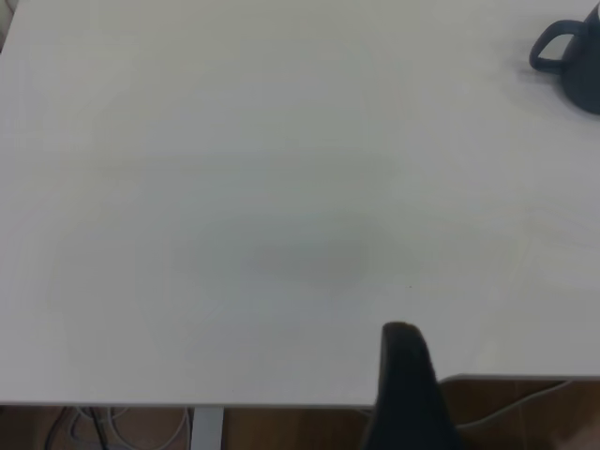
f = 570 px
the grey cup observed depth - 54.9 cm
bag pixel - not in this picture
